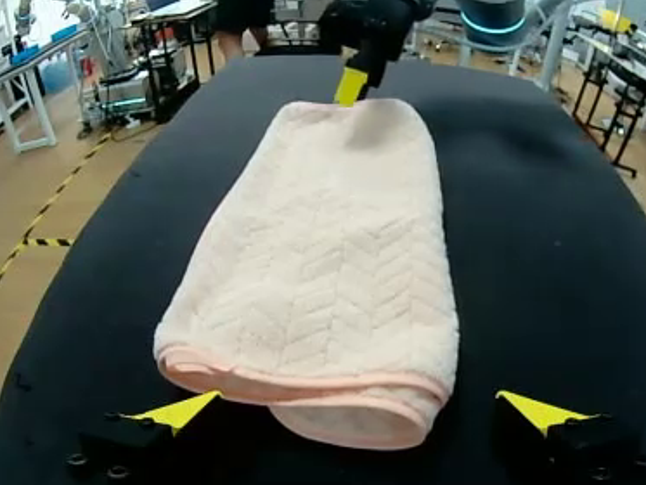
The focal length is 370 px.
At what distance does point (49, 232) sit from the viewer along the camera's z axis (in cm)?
143.8

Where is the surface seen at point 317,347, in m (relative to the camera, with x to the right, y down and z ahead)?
(-0.003, 0.061, 0.208)

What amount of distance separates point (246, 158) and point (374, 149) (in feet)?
0.495

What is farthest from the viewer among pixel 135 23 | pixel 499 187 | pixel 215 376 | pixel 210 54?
pixel 210 54

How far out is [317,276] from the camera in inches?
9.56

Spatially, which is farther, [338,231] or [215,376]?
[338,231]

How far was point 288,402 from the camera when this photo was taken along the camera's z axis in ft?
0.621

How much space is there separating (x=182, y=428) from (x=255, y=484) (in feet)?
0.433

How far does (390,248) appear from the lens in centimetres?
25.9

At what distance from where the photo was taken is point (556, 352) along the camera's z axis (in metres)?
0.227

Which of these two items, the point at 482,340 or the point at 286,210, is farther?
the point at 286,210

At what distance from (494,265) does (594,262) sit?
0.394ft

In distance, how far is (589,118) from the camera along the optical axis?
2.140 m

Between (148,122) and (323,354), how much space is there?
240.0 cm

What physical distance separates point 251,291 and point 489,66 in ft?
11.704

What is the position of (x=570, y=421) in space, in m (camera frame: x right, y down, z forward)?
(0.061, 0.045, 0.068)

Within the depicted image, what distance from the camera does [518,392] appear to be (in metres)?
0.209

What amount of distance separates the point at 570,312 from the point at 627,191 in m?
0.289

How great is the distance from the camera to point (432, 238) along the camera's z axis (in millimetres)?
265

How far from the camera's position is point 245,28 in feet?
5.757

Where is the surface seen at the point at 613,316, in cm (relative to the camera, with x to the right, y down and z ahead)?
(25.6, 6.3, 24.5)

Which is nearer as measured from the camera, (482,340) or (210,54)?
(482,340)

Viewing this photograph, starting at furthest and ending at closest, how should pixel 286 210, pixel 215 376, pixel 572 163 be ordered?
pixel 572 163 → pixel 286 210 → pixel 215 376
